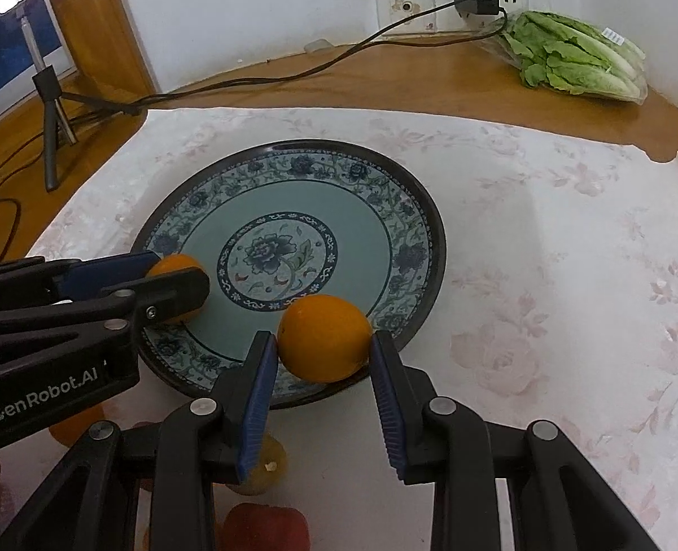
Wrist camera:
- What's the depth of the spot at [274, 274] in this frame in inches? Use a full sentence.
- The z-distance from the camera to the spot at [274, 274] is 7.2 inches.
- Do you think the spot at [526, 138] or the spot at [175, 140] is closer to the camera? Use a full sentence.
- Looking at the spot at [526, 138] and the spot at [175, 140], what sits nearer the lens is the spot at [526, 138].
- What's the additional depth of the spot at [156, 184] compared with the spot at [244, 249] in inches? Use a full sentence.
- The front-to-back separation from the spot at [244, 249] back to the spot at [156, 184] is 2.3 inches.
- Where along the depth axis is the spot at [590, 394], counting from the camera in inches? Use a full sentence.
- Looking through the camera, the spot at [590, 394] is about 4.9 inches away.
- From where this photo was taken, how far away is the spot at [275, 147] in inches? Use a full sentence.
- By my estimate, the spot at [275, 147] is 8.9 inches from the camera.
